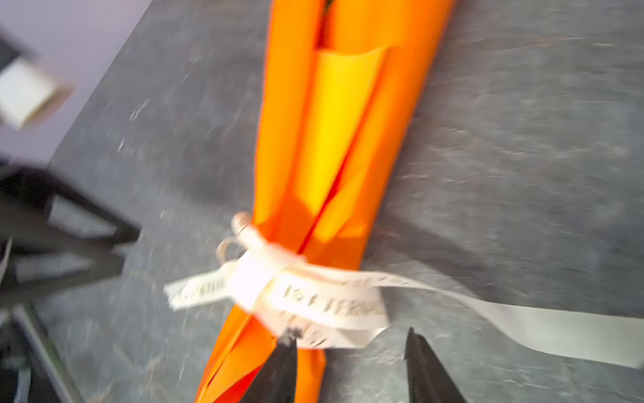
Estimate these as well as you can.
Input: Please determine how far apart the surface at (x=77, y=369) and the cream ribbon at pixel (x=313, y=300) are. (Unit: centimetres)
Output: roughly 35.3 cm
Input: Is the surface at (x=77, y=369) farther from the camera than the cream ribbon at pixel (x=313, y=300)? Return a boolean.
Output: true
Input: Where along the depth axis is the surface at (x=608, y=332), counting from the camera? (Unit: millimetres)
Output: roughly 166 mm
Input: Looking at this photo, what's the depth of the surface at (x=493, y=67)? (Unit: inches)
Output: roughly 9.4 in
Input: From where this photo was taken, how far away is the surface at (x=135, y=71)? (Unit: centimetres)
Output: roughly 50.5 cm
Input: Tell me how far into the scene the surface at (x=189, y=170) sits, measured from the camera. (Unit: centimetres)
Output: roughly 37.7 cm
